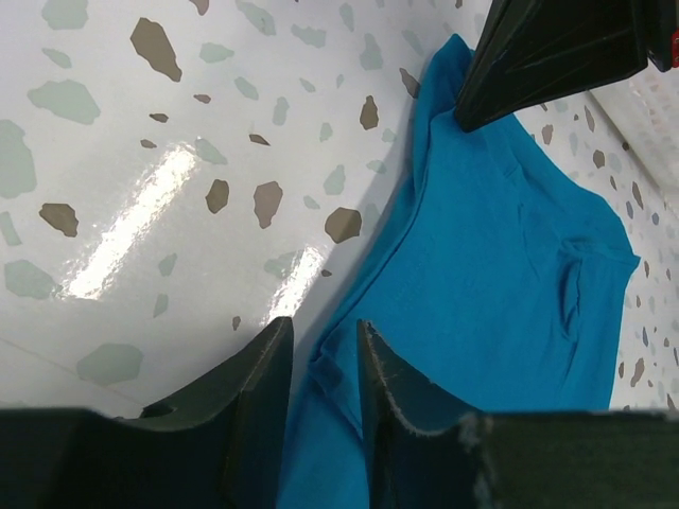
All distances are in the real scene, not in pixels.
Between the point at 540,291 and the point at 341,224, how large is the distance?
0.144 m

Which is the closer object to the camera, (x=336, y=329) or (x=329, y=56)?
(x=336, y=329)

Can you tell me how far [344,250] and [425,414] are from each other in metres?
0.125

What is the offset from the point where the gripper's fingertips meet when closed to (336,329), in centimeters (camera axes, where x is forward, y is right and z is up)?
(2.0, 0.4, -0.5)

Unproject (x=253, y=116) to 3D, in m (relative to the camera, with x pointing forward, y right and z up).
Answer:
(0.174, -0.040, 0.060)

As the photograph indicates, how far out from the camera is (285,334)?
0.125 m

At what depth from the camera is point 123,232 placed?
0.463 feet

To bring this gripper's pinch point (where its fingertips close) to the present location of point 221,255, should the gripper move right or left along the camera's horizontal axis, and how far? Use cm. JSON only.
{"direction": "left", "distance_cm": 4.0}

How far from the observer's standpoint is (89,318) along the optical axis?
13.2 cm

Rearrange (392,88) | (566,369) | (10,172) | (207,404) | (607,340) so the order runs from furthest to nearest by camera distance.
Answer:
(607,340) > (566,369) > (392,88) > (10,172) > (207,404)

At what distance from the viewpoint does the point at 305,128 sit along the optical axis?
188mm

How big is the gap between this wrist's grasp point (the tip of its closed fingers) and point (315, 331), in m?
0.029

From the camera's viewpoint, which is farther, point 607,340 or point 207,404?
point 607,340

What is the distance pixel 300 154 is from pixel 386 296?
74 mm

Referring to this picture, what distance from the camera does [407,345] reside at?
0.188 meters

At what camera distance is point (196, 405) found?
74mm

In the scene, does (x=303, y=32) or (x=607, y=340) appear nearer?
(x=303, y=32)

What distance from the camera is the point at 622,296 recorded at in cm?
30.9

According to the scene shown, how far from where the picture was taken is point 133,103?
14.9 cm

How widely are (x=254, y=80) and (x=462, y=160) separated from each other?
117 millimetres

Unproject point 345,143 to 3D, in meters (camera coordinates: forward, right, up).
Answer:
(0.199, -0.001, 0.055)

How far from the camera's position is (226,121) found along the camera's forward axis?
0.167 m

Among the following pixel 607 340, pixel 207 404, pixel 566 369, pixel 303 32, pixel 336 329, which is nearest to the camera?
pixel 207 404

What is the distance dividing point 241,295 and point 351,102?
11.1 cm

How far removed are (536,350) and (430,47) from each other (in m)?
0.190

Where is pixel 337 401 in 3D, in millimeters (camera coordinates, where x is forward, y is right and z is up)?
(164, -3, -57)

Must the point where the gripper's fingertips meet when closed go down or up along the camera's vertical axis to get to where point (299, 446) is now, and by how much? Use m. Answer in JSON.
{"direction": "down", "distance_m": 0.048}
